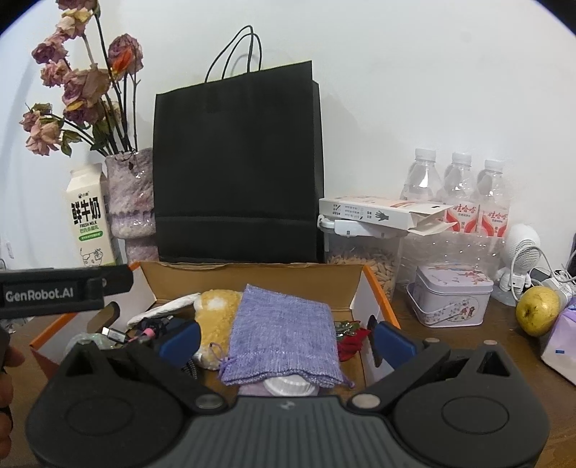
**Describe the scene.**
An open box holding a mix of items, including a purple knitted piece, sits on a wooden surface behind a black gripper. Behind and beside it are a tall black bag, a vase of dried flowers, a carton, clear bottles and some containers. The wall at the back is plain white.

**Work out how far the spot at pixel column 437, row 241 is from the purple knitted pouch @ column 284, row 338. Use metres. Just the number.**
0.279

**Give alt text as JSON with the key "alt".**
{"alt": "A black gripper in front of an open box of assorted items, with bottles, containers and dried flowers behind it"}

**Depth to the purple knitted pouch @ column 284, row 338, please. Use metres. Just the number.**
0.213

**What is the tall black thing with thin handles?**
A paper shopping bag

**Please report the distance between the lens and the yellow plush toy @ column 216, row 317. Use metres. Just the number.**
0.258

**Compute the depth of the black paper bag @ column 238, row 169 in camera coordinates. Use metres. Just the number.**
0.328

